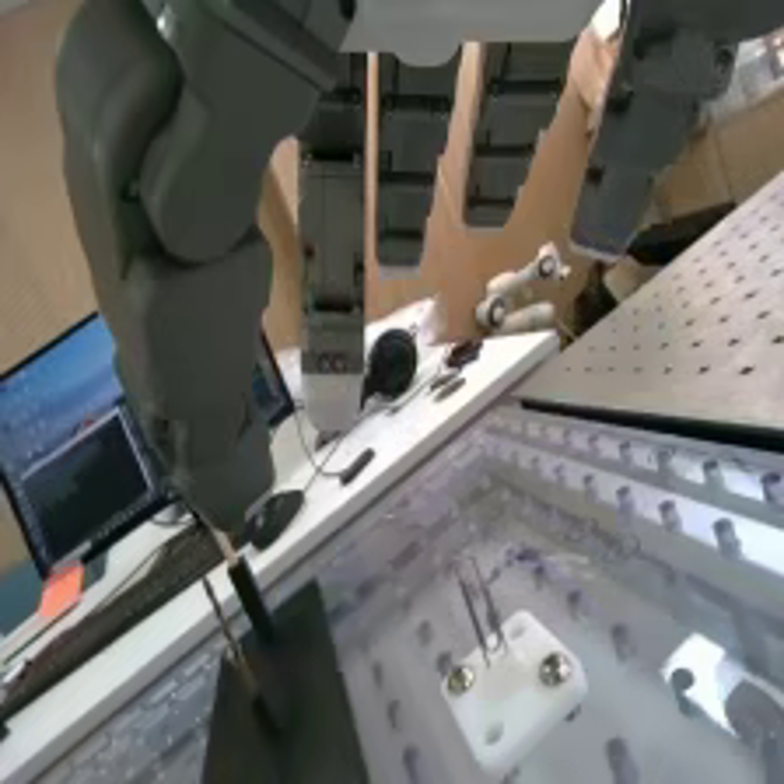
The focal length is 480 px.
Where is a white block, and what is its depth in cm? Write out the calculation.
Location: (516, 687)
Edges: (469, 651), (546, 732)
Apparent size = √((546 - 469)² + (732 - 651)²) = 112 px
Real size ≈ 3.8 cm
Depth = focal length × real size / apparent size = 480 × 3.8 / 112 = 16.3 cm
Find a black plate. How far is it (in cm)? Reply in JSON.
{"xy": [299, 691], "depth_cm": 22.4}
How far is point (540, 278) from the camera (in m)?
2.73
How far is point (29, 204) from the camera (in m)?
2.28
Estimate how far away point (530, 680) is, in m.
0.15
